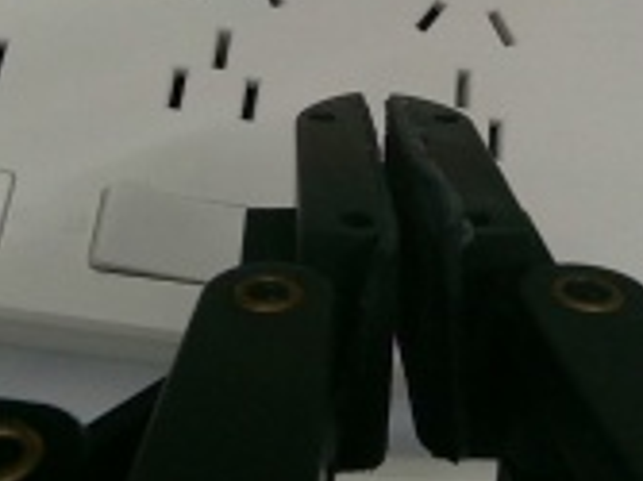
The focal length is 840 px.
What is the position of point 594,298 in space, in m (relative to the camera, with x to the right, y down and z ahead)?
(0.023, 0.005, 0.071)

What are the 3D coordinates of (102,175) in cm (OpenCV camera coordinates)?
(-3.6, -1.1, 13.7)

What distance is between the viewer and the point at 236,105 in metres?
0.144

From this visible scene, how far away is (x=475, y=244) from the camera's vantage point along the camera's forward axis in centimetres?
7.7

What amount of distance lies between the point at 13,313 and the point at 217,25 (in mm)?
60

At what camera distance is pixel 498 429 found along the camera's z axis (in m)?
0.078

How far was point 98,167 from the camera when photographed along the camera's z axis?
138 millimetres

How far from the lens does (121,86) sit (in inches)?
5.60

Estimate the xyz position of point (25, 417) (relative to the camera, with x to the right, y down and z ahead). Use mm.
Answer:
(-21, 12, 60)

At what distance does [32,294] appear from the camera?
13.1cm

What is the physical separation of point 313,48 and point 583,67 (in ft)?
0.167

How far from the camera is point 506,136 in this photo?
0.487ft

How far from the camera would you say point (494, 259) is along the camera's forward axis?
77 mm

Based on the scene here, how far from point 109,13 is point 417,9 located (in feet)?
0.186

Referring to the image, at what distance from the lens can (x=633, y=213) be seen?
147mm

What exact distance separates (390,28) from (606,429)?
0.355 feet
